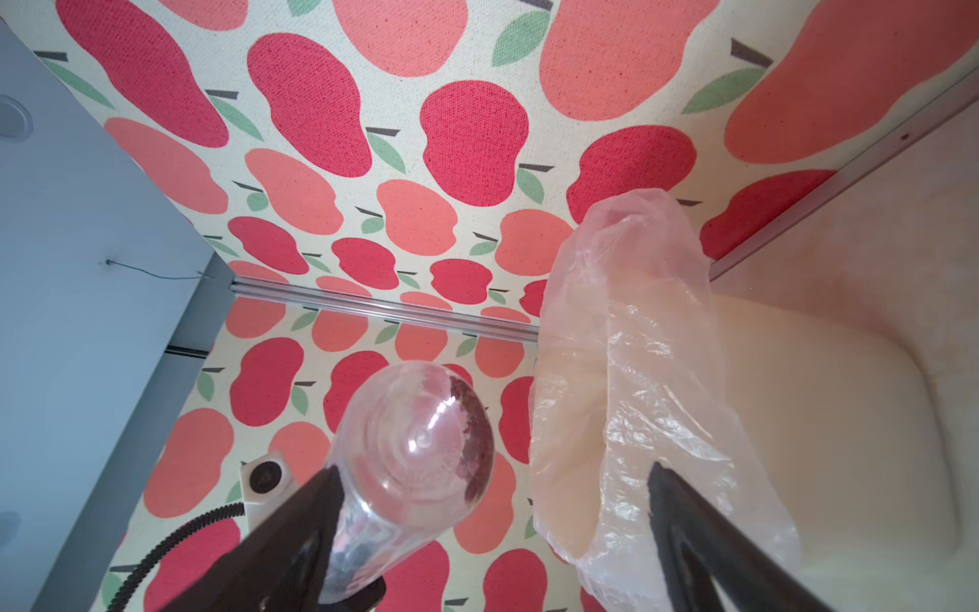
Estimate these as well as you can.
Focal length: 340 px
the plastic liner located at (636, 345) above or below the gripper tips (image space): above
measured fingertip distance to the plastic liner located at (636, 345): 14 centimeters
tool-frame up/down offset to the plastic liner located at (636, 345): down: 3 centimeters
